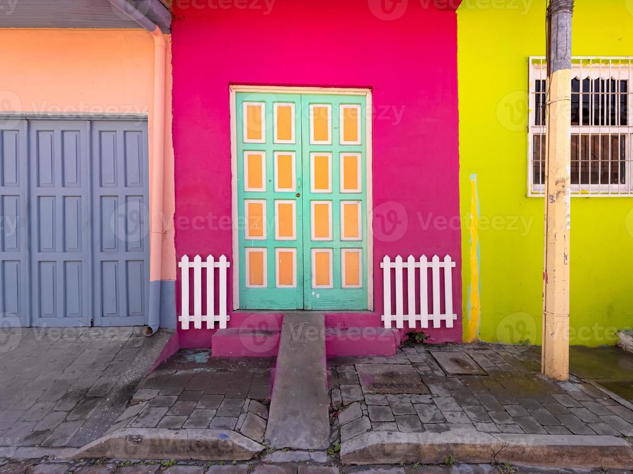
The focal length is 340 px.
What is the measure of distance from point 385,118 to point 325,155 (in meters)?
0.86

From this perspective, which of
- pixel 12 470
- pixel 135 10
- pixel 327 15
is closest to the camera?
pixel 12 470

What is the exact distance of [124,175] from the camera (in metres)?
4.07

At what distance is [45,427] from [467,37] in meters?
5.95

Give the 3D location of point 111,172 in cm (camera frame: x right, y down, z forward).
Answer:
(-253, -80, 408)

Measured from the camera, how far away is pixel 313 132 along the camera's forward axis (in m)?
4.23

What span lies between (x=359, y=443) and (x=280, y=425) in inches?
24.9

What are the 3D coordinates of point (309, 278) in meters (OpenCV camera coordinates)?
(-0.10, 0.53, 4.27)

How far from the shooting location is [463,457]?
252 cm

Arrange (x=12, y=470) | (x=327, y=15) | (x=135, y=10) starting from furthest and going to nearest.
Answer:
(x=327, y=15), (x=135, y=10), (x=12, y=470)

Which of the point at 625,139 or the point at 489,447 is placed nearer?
the point at 489,447

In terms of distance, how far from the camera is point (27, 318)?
401cm

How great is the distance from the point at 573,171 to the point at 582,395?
111 inches

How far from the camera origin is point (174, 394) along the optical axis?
3.07m

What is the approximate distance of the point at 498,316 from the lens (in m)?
4.36

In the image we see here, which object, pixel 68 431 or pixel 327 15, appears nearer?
pixel 68 431

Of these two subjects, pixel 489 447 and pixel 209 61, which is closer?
pixel 489 447

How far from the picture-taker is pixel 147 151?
4071 mm

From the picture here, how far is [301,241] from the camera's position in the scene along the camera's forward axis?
4.25 m

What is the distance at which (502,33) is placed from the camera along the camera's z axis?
4.30 meters

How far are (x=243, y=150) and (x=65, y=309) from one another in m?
2.96

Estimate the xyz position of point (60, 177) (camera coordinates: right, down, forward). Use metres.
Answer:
(-3.14, -0.73, 4.03)

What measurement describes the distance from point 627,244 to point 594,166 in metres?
1.08
